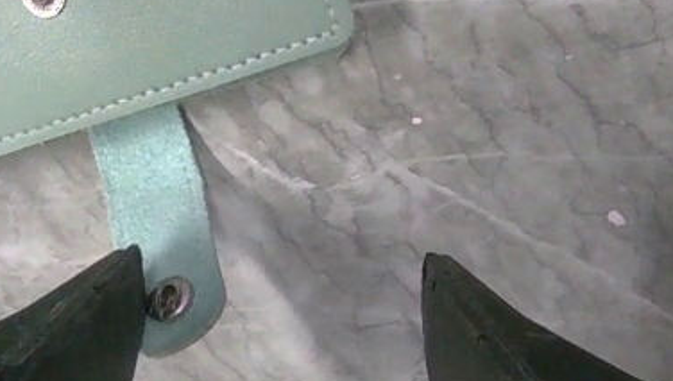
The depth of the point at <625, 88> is 6.2 inches.
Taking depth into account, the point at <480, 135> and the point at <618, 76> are 1.2 inches apart.
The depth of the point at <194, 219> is 6.5 inches.
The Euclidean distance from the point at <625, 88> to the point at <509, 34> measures 1.0 inches.
